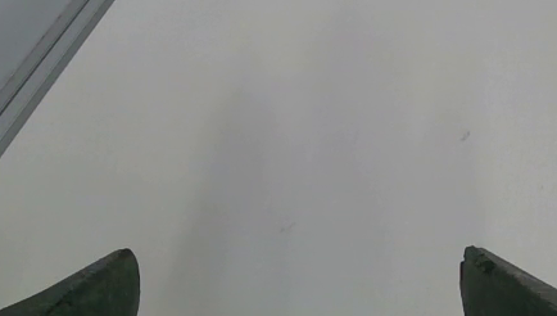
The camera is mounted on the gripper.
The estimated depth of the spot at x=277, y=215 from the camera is 27.8 cm.
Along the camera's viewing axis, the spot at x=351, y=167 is 29.6 cm out.
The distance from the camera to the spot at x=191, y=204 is 28.3 cm.
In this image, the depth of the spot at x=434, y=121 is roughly 31.5 cm.
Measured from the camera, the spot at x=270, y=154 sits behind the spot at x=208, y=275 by 4.4 cm.
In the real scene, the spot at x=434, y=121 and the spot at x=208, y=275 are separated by 15.5 cm, point to point.
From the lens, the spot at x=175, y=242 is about 26.9 cm away.
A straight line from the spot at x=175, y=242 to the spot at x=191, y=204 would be 2.3 cm long.
